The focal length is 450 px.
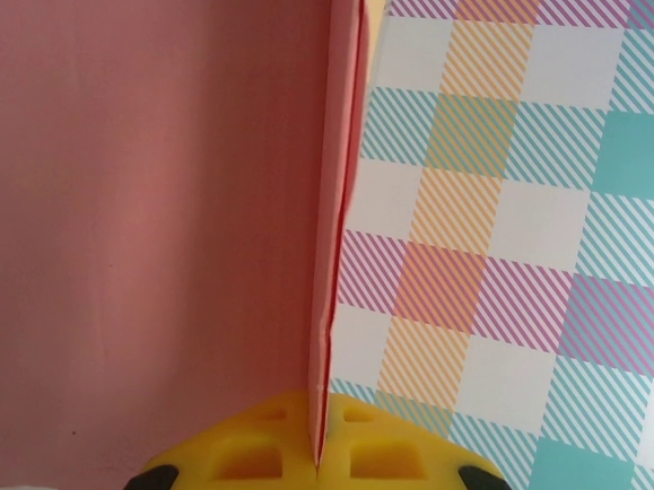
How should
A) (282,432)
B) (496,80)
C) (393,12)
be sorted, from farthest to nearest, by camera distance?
(393,12) > (496,80) > (282,432)

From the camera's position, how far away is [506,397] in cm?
48.0

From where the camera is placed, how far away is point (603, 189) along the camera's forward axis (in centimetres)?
47.2

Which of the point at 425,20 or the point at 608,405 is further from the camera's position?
the point at 425,20

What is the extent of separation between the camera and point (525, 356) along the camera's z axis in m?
0.48

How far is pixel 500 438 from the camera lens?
479 mm

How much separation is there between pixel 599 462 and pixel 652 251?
22.2 centimetres

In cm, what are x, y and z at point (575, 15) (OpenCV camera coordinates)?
(26.9, -24.9, 49.0)

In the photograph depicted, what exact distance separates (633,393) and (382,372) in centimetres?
25.2

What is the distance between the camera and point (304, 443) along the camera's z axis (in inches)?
2.79

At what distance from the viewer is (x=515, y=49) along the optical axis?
50.2cm

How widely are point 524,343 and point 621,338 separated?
0.303 ft

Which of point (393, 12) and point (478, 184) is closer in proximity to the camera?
point (478, 184)

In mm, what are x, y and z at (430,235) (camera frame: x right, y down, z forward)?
(118, -11, 509)

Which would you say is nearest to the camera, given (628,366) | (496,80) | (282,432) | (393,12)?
(282,432)

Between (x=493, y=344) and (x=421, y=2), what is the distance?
0.40 metres

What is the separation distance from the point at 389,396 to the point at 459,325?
114 millimetres

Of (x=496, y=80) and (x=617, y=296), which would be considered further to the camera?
(x=496, y=80)

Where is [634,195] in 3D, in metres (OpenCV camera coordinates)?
(0.316, -0.050, 0.465)

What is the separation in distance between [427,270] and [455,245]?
0.137 feet

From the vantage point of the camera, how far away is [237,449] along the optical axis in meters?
0.07

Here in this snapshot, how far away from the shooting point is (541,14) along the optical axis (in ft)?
1.63

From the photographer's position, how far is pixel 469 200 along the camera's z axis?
0.50 metres
